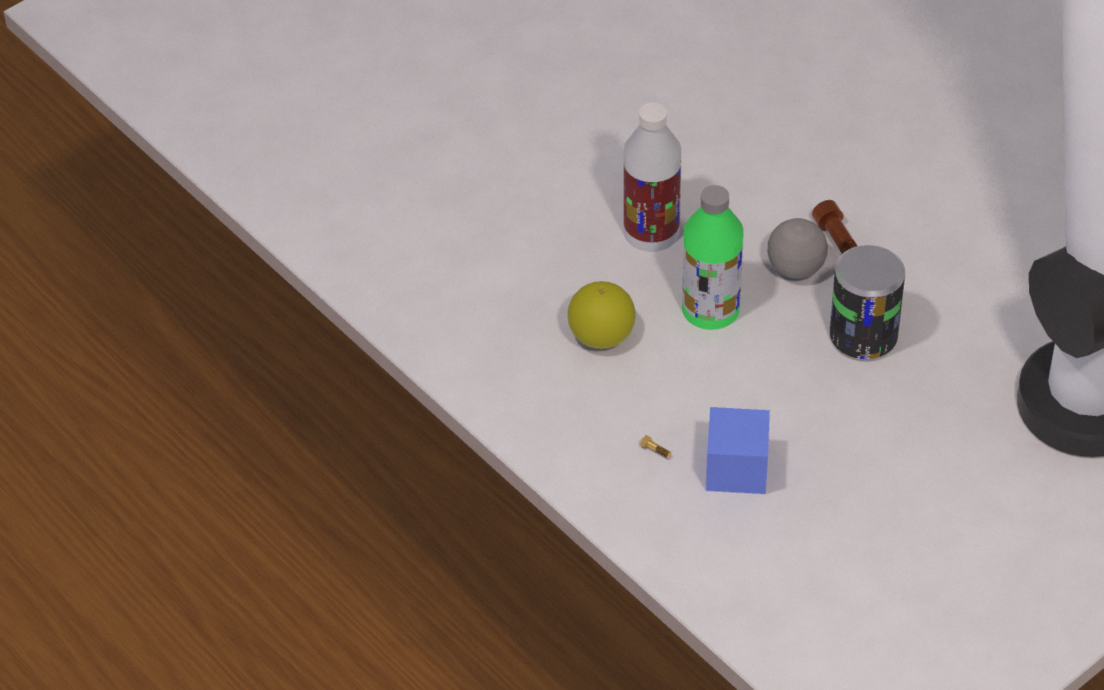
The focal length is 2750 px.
> Check whether the distance from the camera to the bolt located at <655, 446> is below 5 ft.
Options: No | Yes
No
> Check whether the distance from the camera to the can located at <867, 302> is below 6.8 ft.
Options: No | Yes
No
> Check whether the distance from the camera to the spot at pixel <412, 425> is below 20 ft.
Options: No | Yes
Yes
> Check whether the distance from the camera to the bottle located at <712, 262> is below 18 ft.
Options: Yes | No
Yes
> Check whether the distance from the camera to the spot at pixel <822, 194> is below 20 ft.
Options: No | Yes
Yes
> Check whether the distance from the camera to the spot at pixel <739, 410> is below 20 ft.
Options: No | Yes
Yes
> Guess how far the spot at pixel <1099, 362> is from the lens.
Options: 2.1 ft | 4.4 ft | 19.1 ft | 9.2 ft
9.2 ft
> What's the distance between the spot at pixel <412, 425> and the can located at <867, 302>?
Options: 1.6 ft | 0.7 ft | 3.3 ft | 0.3 ft
3.3 ft
